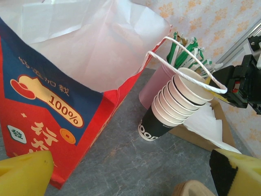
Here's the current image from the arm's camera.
does the tool need to go right to center on the bag at (x=49, y=102)
(yes/no)
No

How far should the end effector advance along its axis to be level with the bag at (x=49, y=102)? Reply in plain English.
For the fingertips to be even with the bag at (x=49, y=102), the arm must advance 5.8 centimetres.

